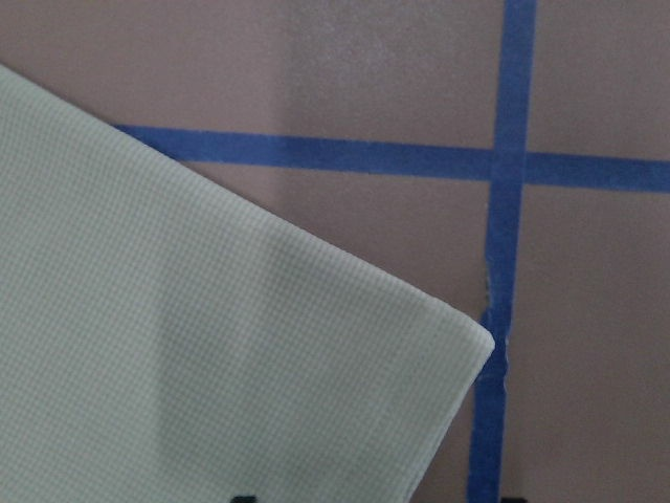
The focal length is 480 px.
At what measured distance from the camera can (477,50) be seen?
0.502ft

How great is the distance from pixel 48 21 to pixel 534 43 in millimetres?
157

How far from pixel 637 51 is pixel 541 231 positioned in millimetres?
64

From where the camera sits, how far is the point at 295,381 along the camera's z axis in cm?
15.4

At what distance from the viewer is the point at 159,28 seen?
0.156 metres

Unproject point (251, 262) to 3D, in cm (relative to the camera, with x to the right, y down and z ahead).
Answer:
(-2.7, 0.4, 15.5)

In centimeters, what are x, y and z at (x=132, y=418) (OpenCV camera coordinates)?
(-6.5, 5.4, 15.5)

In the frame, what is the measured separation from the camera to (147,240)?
15.6cm

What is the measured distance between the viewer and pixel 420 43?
15.3cm

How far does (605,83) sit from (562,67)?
0.014 meters

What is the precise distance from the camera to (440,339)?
0.498 ft

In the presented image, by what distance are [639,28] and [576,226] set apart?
0.066 meters

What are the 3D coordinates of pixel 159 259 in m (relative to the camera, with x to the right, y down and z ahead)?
(-0.057, 0.003, 0.156)

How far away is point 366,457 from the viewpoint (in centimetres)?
15.3

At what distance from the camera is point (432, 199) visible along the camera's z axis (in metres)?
0.153

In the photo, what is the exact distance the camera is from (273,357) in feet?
0.506

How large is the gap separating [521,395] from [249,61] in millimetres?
137

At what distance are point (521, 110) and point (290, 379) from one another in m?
0.112
